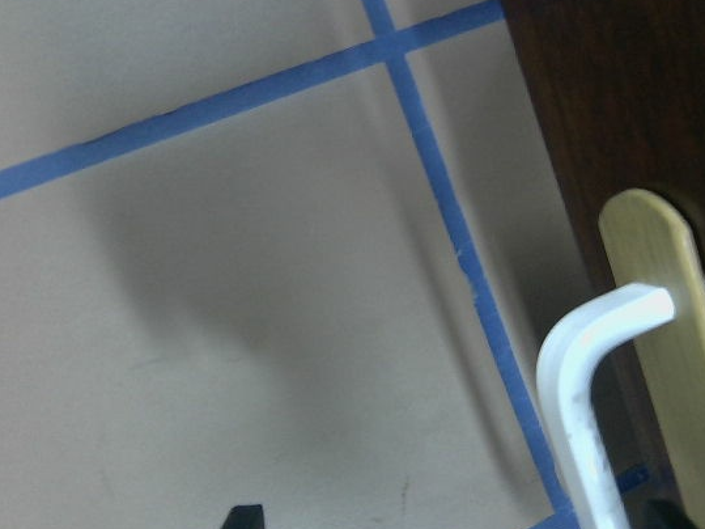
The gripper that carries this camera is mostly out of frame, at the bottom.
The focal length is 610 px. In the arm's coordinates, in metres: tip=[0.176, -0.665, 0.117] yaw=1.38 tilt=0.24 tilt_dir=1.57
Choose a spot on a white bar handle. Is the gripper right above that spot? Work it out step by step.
White bar handle: pixel (629, 310)
Spot straight below the gripper: (367, 407)
Error right in the image ≈ 0.051 m
Error up in the image ≈ 0.052 m
Image right, in the arm's axes = (cos(yaw), sin(yaw)) = (cos(1.38), sin(1.38)) = (0.190, 0.982)
Image up, in the arm's axes = (-sin(yaw), cos(yaw)) = (-0.982, 0.190)
Move = error right × image right + error up × image up = 0.051 × (0.190, 0.982) + 0.052 × (-0.982, 0.190) = (-0.041, 0.060) m
Target = tip + move = (0.176, -0.665) + (-0.041, 0.060) = (0.135, -0.605) m
Distance to move = √((-0.041)² + 0.060²) = 0.073 m
Lined up (within 0.02 m)? 0.073 ≥ 0.02, so no
